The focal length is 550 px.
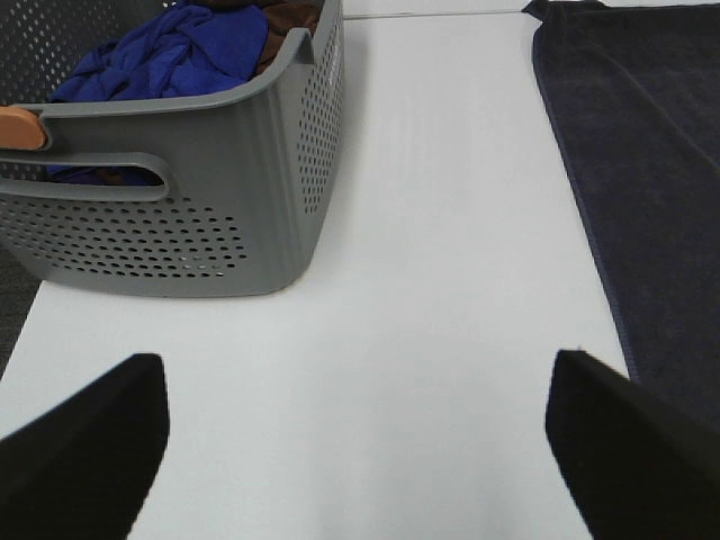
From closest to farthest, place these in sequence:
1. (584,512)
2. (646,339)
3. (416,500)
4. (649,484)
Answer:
1. (649,484)
2. (584,512)
3. (416,500)
4. (646,339)

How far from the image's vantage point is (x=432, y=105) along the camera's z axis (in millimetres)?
568

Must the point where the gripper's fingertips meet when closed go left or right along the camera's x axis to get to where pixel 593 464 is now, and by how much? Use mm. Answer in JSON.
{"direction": "right", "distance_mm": 43}

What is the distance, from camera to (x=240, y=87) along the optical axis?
27.9 centimetres

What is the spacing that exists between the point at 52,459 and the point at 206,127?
0.749ft

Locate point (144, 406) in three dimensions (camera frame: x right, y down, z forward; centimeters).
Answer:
(-4.1, 3.1, 10.7)

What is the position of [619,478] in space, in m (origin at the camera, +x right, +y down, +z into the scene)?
(0.044, 0.039, 0.094)

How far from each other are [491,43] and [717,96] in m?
0.23

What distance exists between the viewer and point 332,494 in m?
0.34

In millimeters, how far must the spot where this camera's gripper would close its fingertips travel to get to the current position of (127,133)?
219

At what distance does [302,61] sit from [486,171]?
236 millimetres

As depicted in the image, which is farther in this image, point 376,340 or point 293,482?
point 376,340

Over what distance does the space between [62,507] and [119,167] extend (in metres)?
0.25

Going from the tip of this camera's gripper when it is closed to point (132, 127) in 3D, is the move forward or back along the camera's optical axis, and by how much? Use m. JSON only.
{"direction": "forward", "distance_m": 0.160}

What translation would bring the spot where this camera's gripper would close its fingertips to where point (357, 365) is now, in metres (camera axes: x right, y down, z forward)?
(0.000, 0.052, 0.269)

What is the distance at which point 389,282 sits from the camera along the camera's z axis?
43.2cm

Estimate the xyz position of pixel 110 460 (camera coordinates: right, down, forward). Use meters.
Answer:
(-0.042, 0.036, 0.095)

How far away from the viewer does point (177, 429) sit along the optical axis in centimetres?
36.7

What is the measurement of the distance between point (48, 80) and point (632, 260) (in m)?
0.50

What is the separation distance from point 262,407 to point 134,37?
1.295ft

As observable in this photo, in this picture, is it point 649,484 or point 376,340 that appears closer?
point 649,484

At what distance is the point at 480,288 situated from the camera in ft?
1.40

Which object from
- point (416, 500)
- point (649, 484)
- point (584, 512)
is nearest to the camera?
point (649, 484)

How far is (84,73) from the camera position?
451mm

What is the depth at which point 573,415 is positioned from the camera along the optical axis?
10.9cm

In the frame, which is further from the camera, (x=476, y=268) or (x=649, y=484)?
(x=476, y=268)

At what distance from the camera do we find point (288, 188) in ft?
1.16
